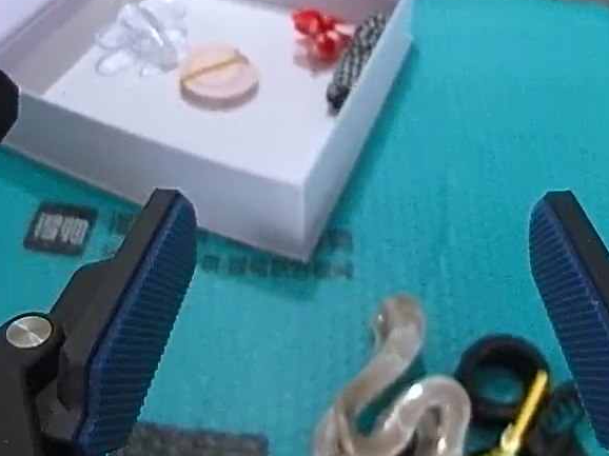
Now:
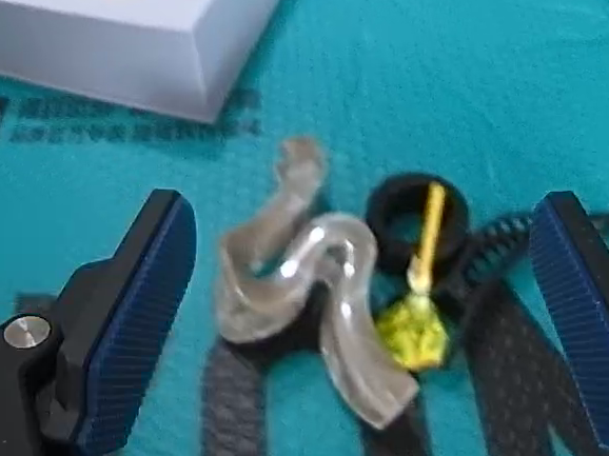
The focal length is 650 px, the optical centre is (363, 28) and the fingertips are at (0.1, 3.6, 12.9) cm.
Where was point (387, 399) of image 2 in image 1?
out of view
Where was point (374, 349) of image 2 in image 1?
out of view
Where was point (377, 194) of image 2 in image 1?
[469, 353]
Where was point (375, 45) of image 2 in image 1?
[461, 191]
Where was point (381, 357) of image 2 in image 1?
out of view
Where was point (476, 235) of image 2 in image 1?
[553, 393]
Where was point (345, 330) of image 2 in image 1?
out of view
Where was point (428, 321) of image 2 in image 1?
out of view
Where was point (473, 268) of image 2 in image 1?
[549, 422]
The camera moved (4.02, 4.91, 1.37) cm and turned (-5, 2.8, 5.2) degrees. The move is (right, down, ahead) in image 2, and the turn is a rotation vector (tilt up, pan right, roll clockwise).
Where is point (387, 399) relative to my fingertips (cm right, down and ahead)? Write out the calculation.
In image 1: out of view, so can't triangulate
Estimated depth ≈ 18.4 cm
Right of the camera ≈ 0.8 cm
Down from the camera ≈ 11.9 cm
From the fingertips = (right, down, depth) − fingertips = (0.8, 11.9, 18.4) − (0.1, 3.6, 12.9) = (0.7, 8.3, 5.5) cm
Between the fingers? no
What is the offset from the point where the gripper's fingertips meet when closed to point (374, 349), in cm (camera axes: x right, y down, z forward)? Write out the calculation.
In image 1: out of view, so can't triangulate
Estimated depth ≈ 19.6 cm
Right of the camera ≈ 0.4 cm
Down from the camera ≈ 10.6 cm
From the fingertips = (right, down, depth) − fingertips = (0.4, 10.6, 19.6) − (0.1, 3.6, 12.9) = (0.3, 7.0, 6.7) cm
Between the fingers? no
